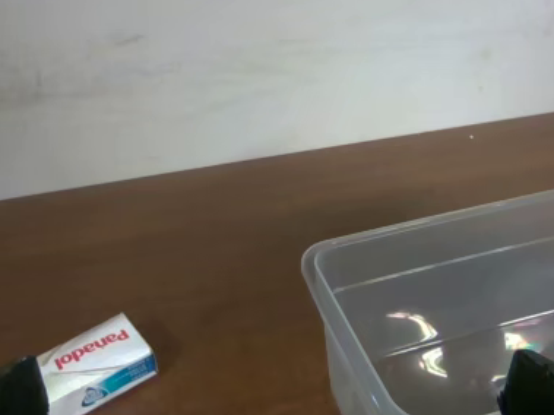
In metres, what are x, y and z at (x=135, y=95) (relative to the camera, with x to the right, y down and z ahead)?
(-0.168, -0.133, 0.566)

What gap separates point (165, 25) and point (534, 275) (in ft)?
1.475

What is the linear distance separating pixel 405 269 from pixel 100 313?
9.74 inches

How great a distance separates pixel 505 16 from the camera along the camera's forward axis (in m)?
0.609

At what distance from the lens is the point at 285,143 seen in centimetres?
62.9

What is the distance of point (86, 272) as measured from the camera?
43.9 cm

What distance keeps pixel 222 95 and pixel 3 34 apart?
0.246 metres

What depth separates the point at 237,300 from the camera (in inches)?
15.06

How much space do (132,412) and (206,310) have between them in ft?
0.323

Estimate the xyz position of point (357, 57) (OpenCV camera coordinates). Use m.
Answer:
(0.101, -0.188, 0.596)

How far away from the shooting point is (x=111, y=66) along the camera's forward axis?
546mm

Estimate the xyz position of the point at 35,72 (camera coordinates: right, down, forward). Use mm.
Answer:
(-272, -152, 534)

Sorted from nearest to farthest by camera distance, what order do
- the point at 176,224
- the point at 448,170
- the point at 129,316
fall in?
1. the point at 129,316
2. the point at 176,224
3. the point at 448,170

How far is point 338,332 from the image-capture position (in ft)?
0.680

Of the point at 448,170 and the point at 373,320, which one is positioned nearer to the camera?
the point at 373,320

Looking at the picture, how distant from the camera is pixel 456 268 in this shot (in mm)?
293

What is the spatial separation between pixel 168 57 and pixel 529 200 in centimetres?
42.2

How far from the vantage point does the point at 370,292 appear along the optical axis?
0.283 metres

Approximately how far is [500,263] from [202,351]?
0.689 ft

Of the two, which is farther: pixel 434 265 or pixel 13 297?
pixel 13 297

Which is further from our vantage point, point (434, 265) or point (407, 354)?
point (407, 354)

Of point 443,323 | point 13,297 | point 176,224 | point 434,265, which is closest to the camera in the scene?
point 434,265

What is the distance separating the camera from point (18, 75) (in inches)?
20.92
